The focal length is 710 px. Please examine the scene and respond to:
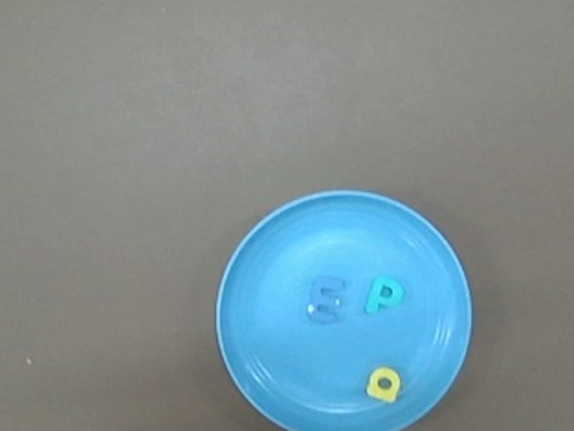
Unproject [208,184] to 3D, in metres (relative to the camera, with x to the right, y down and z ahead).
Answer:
(-0.063, -0.025, 0.567)

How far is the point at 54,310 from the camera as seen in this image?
22.43 inches

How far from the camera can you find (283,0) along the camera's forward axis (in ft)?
1.843

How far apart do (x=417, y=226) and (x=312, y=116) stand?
119 mm

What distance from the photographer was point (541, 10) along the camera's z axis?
22.24 inches

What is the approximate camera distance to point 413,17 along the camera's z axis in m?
0.564

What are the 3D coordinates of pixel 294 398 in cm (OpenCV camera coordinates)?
(0.6, 14.6, 56.5)

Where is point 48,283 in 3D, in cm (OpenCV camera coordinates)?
(-19.2, 5.5, 56.9)

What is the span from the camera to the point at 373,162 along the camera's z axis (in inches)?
22.38

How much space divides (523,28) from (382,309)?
0.249 metres

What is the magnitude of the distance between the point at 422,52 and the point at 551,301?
226mm

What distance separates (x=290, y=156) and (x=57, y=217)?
7.57 inches

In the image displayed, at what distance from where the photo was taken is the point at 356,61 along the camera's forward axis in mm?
565

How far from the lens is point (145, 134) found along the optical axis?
565 mm

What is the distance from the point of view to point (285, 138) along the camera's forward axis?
567 millimetres

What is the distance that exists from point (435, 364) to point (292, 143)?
20.7cm

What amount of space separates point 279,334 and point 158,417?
12.1 centimetres

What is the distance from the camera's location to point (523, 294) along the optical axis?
57.4 centimetres
